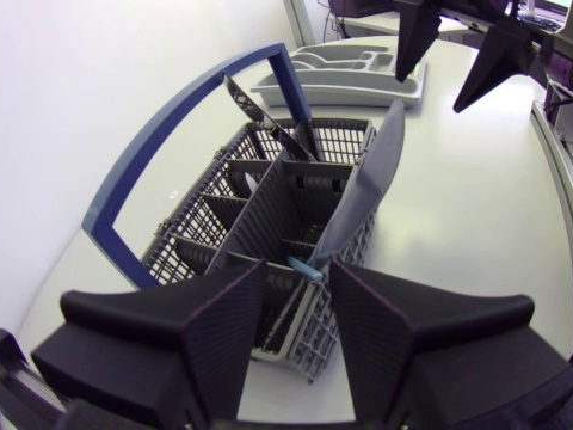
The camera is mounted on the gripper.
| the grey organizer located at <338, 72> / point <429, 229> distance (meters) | 0.39 |
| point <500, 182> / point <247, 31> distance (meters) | 1.04 |
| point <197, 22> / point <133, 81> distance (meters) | 0.33 |
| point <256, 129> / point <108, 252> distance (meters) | 0.23 |
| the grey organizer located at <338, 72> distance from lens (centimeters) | 50 |
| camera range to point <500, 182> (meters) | 0.27 |
